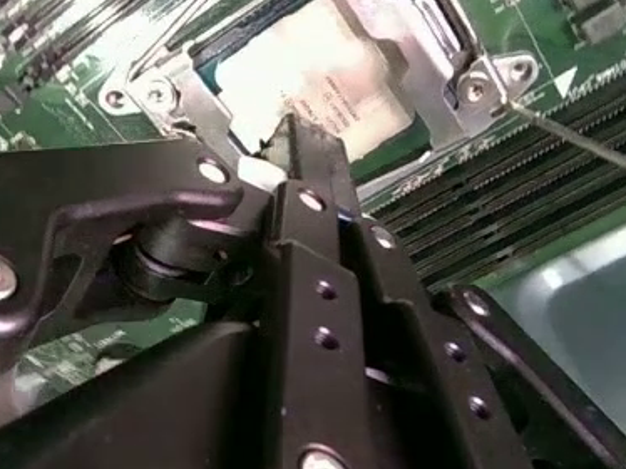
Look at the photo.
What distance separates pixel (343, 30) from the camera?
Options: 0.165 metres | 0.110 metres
0.165 metres
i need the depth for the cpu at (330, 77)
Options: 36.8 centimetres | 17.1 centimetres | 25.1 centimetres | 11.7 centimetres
17.1 centimetres
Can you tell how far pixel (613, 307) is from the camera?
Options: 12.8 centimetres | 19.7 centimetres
19.7 centimetres
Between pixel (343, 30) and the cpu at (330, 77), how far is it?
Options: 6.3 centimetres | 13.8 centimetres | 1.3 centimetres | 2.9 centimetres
1.3 centimetres
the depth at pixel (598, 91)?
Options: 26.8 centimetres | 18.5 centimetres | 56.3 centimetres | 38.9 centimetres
18.5 centimetres
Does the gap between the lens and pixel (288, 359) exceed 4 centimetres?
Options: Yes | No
Yes
